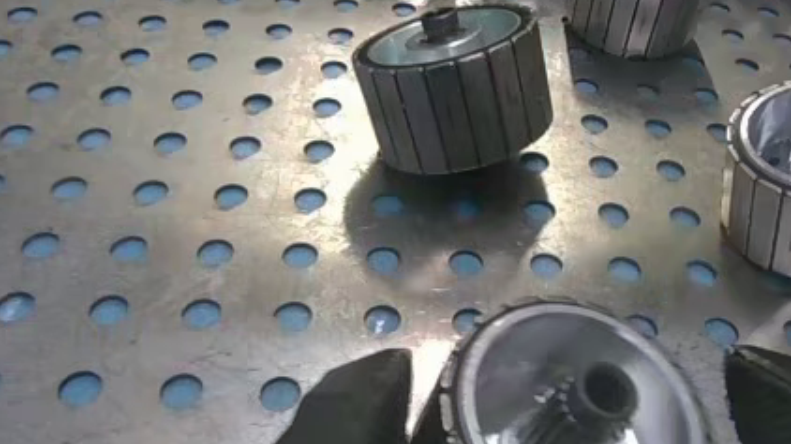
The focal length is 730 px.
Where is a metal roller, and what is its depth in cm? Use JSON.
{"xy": [456, 90], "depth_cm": 13.6}
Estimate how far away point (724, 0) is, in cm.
21.5
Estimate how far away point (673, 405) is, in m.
0.099
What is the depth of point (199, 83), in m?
0.163
